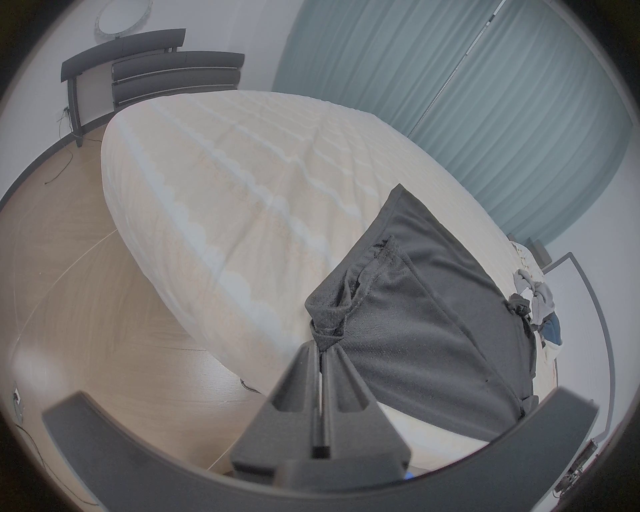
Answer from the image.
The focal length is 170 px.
<question>Work out how far the surface at 434,203 is from the camera's viewpoint. Report lengths in centimetres. Answer in JSON.</question>
<answer>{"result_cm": 36.1}</answer>
<question>Work out how far the surface at 419,306 is from the camera's viewpoint. Report lengths in centimetres. Answer in JSON.</question>
<answer>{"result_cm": 16.4}</answer>
<question>Work out how far the surface at 400,135 is from the camera's viewpoint. Report lengths in centimetres. Answer in JSON.</question>
<answer>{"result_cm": 90.5}</answer>
<question>Work out how far the surface at 347,230 is from the camera's viewpoint. Report lengths in centimetres. Answer in JSON.</question>
<answer>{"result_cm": 18.0}</answer>
